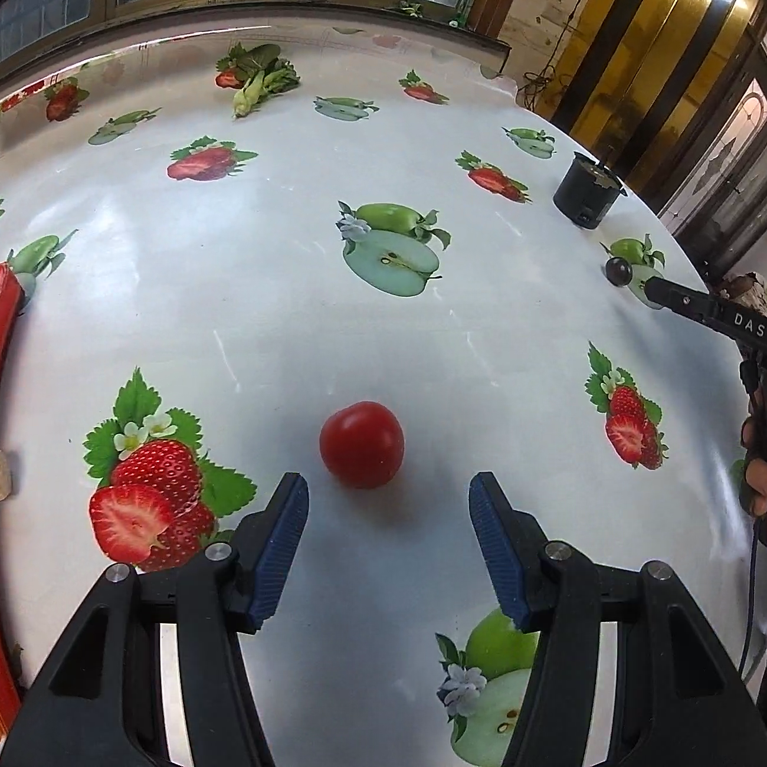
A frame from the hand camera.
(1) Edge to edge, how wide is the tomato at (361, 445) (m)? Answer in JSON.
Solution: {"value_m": 0.031}
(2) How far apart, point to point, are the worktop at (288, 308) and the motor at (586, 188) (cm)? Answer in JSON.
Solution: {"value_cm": 30.6}
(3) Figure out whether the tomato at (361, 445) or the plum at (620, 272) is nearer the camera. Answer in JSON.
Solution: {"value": "tomato"}
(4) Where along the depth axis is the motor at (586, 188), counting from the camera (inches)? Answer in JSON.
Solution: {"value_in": 10.9}
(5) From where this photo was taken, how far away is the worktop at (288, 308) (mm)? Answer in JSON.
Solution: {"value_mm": 176}
